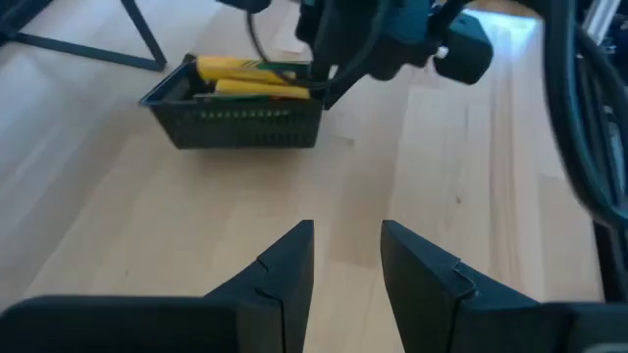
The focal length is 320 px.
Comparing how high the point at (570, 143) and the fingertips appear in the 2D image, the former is higher.
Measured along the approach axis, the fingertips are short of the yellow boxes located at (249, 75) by 18.3 centimeters.
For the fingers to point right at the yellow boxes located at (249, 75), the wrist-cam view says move up.
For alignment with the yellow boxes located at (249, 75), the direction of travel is left.
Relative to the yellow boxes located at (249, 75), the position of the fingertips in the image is lower.
